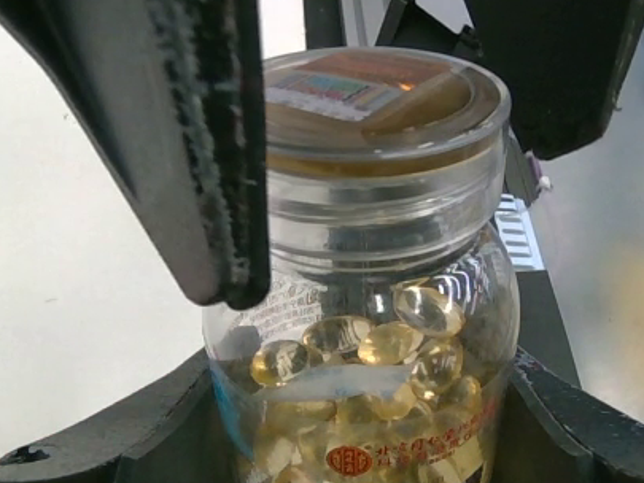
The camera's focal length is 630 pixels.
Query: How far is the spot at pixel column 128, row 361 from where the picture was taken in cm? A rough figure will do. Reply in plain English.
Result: It's 36cm away.
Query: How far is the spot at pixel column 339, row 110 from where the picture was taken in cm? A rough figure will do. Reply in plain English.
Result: It's 8cm away.
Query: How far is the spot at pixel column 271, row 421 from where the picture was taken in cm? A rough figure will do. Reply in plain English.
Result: It's 9cm away.
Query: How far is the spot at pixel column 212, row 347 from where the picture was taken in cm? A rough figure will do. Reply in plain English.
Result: It's 10cm away.
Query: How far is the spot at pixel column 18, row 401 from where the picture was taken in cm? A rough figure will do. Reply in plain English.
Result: It's 34cm away.
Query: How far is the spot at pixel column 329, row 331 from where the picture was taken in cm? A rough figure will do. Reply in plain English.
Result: It's 8cm away.
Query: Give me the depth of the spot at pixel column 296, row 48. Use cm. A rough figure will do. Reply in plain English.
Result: Roughly 55cm from the viewpoint.
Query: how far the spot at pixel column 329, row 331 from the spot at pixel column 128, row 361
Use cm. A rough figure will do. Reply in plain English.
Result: I get 30cm.
